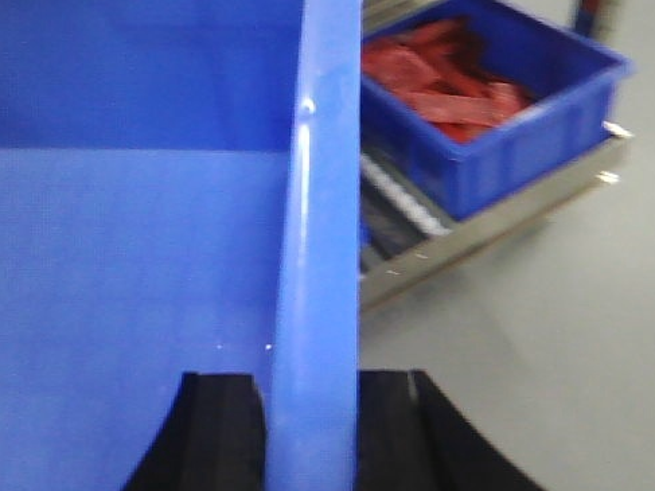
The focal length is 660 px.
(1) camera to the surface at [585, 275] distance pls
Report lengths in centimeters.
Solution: 122cm.
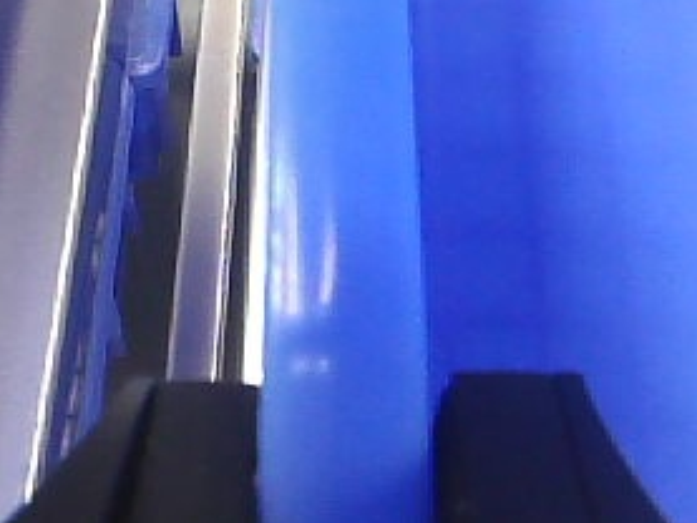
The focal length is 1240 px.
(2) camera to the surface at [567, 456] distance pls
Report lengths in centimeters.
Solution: 10cm.
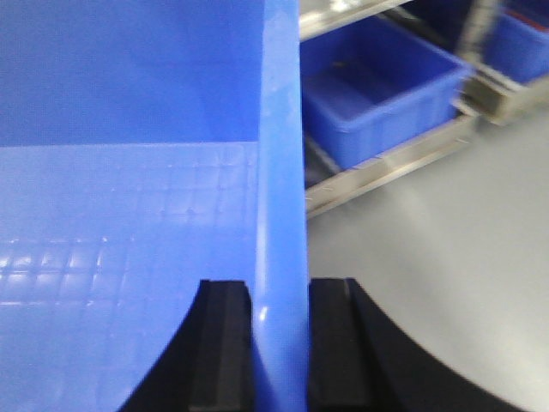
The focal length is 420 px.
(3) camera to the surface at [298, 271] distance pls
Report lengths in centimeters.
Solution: 10cm.
